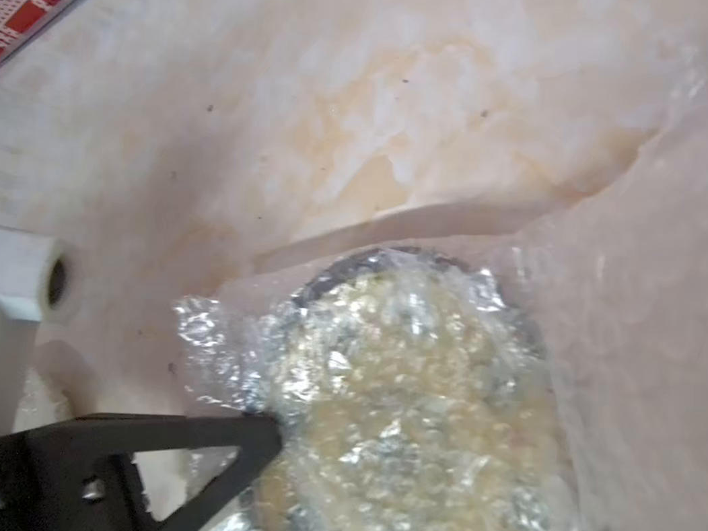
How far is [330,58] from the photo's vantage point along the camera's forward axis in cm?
24.3

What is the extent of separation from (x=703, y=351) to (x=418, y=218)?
0.114 m

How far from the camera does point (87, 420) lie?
186mm

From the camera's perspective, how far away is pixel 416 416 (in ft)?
0.527

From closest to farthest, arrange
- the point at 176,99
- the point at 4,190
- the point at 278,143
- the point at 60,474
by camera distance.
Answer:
the point at 60,474, the point at 278,143, the point at 176,99, the point at 4,190

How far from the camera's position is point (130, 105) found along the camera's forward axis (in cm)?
37.7

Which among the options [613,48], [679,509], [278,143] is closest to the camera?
[679,509]

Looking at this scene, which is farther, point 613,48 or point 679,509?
point 613,48

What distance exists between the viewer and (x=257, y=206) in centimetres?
26.2

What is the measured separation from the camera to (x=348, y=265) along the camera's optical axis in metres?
0.181

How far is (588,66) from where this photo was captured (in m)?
0.153

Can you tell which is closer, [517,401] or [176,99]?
[517,401]

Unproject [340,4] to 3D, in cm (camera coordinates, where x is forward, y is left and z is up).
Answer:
(24.5, 0.3, 12.1)

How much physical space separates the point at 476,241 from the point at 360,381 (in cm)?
6.8

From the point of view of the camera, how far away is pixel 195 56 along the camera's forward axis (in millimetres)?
328

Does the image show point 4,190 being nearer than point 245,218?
No

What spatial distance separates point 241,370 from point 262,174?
4.01 inches

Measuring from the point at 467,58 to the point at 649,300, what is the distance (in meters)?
0.117

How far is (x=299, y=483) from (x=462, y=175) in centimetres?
14.0

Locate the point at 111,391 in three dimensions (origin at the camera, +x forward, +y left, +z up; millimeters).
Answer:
(331, 154, -79)

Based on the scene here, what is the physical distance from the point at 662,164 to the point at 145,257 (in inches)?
12.00

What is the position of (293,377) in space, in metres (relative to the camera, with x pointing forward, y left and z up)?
(0.197, 0.024, -0.045)

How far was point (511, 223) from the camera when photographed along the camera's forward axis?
0.161 meters
